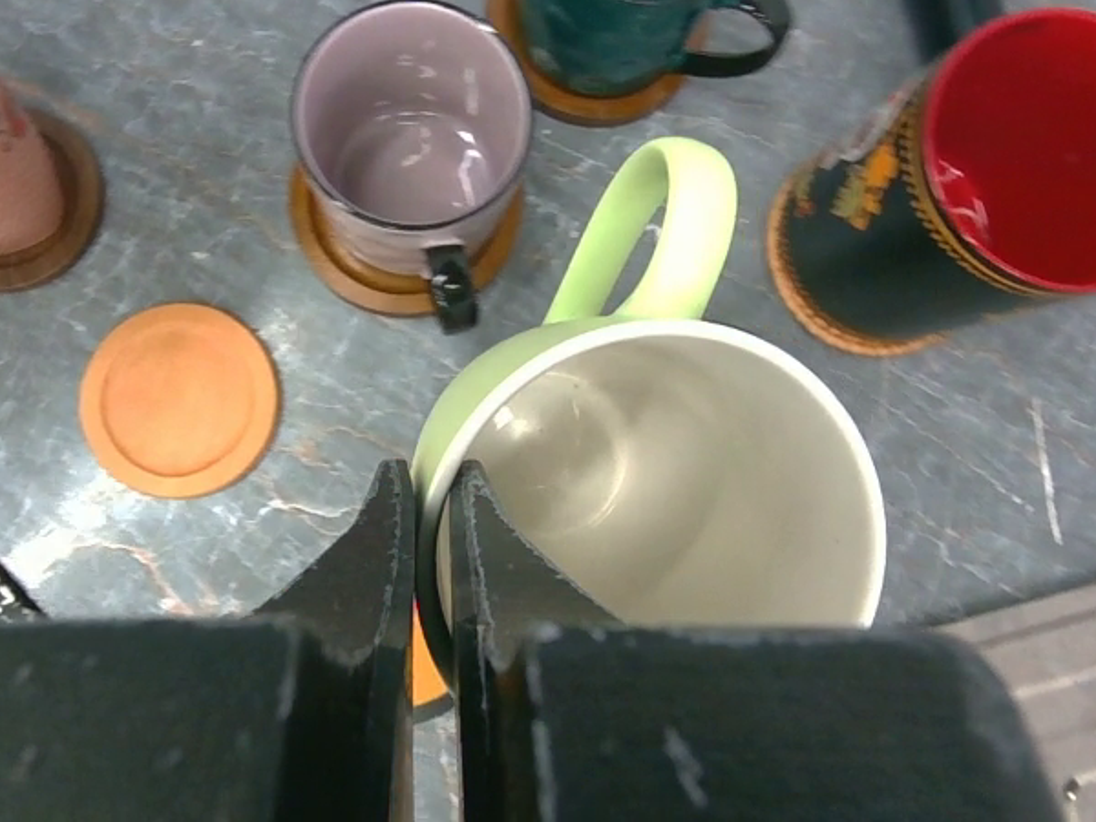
[request] Check whether the width of the plain orange coaster at (178, 393) is under 180mm.
1) No
2) Yes
[reply] 2
[request] Identify the one closer to the camera: the wooden coaster at (11, 273) or the pale green cup at (667, 446).
1) the pale green cup
2) the wooden coaster
[reply] 1
[request] Along the viewing direction, how far away is the plain orange coaster at (178, 393)?
1) 360mm
2) 233mm
[reply] 1
[request] Could you tell me how far apart the pale green cup at (667, 446) and the wooden coaster at (11, 273) really are?
1) 615mm
2) 318mm
[reply] 2
